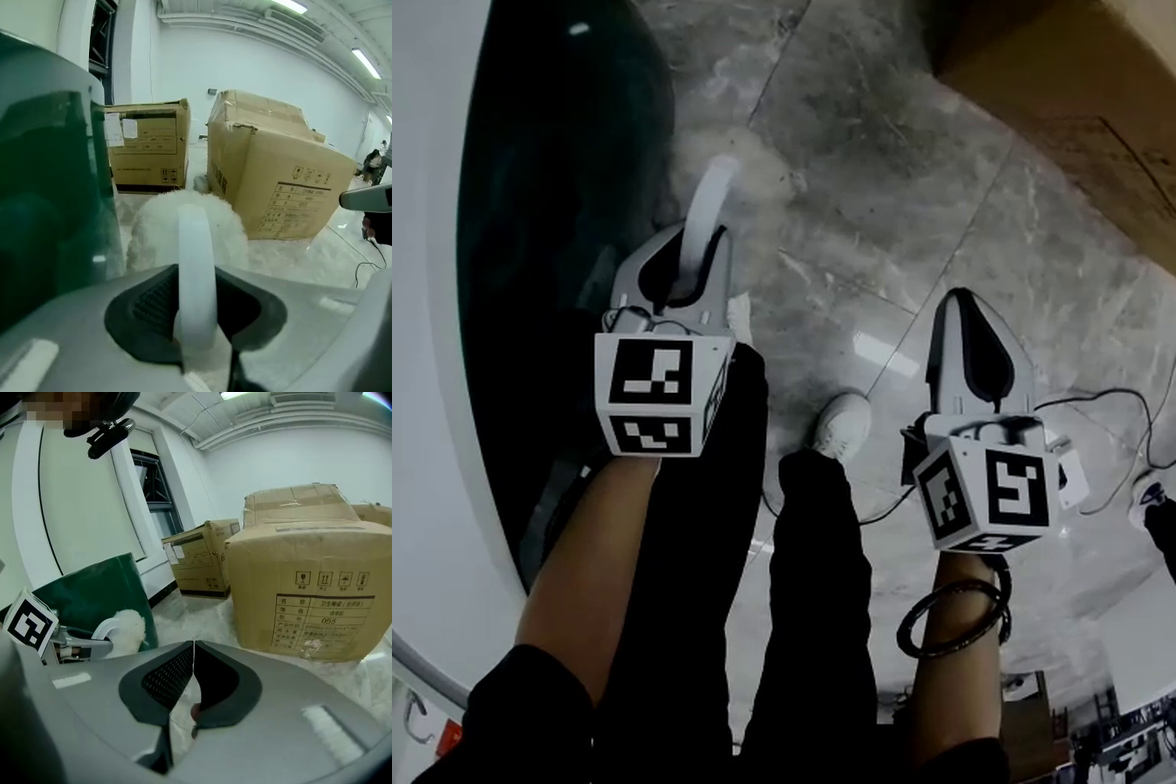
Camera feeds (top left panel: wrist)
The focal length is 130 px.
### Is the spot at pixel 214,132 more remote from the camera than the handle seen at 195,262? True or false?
true

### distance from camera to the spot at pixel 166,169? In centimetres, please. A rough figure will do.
73 cm

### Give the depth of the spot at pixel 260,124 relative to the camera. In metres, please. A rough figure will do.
0.58 m

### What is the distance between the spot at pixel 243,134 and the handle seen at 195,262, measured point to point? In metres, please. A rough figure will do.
0.40 m

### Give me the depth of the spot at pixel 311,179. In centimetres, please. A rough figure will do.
37 cm

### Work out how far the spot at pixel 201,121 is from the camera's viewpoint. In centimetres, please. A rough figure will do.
245 cm

